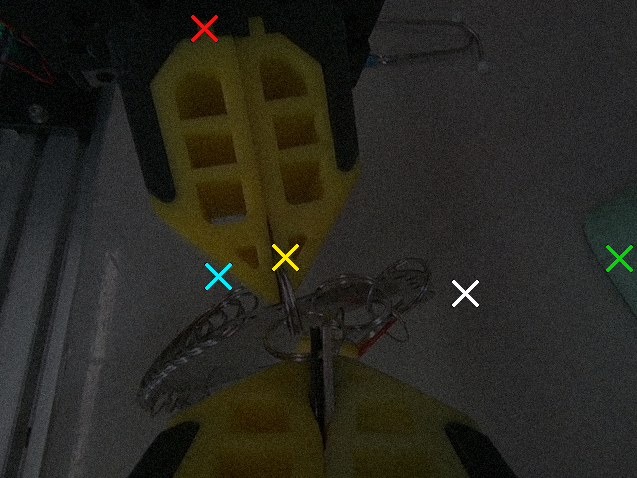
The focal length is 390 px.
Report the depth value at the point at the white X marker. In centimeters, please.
30.2cm.
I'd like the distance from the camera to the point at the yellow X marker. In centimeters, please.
9.7cm.
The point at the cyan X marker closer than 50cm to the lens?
Yes.
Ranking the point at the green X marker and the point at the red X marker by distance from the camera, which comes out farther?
The point at the green X marker.
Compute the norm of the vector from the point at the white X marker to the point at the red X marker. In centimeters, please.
27.1cm.
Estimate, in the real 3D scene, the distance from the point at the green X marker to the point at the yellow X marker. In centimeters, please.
33.5cm.
